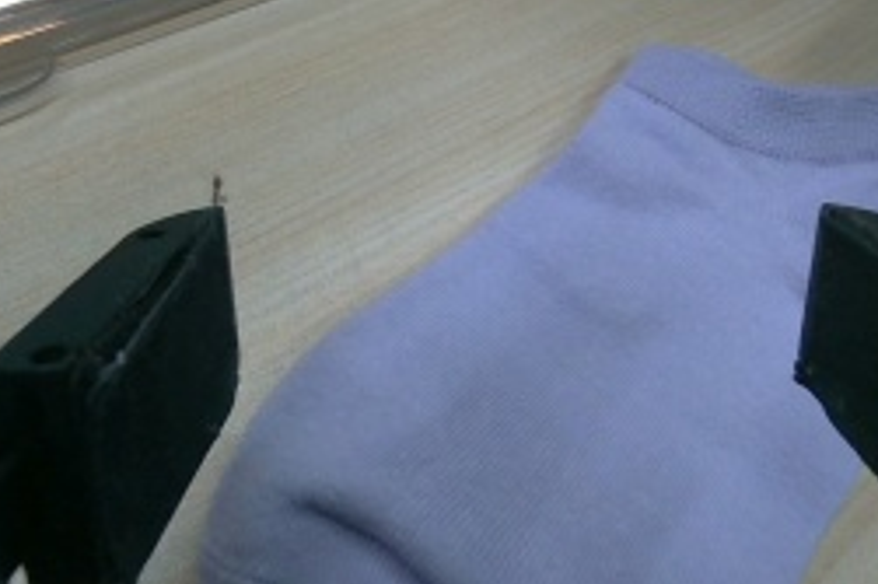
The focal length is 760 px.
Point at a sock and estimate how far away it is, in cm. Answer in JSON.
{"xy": [547, 442], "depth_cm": 13.4}
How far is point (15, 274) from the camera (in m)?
0.130
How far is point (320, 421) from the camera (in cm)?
12.7
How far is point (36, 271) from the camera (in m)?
0.131
